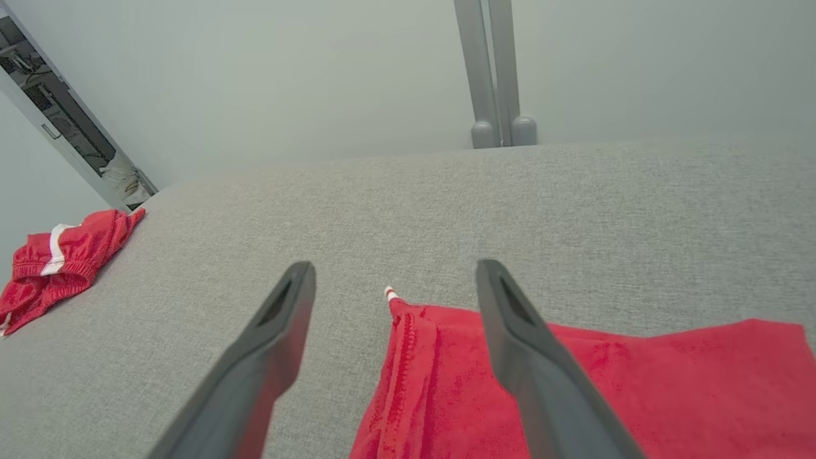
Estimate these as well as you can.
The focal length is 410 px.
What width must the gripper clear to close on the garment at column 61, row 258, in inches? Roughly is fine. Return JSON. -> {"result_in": 3}
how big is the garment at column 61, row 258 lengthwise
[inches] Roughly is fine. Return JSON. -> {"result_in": 8}
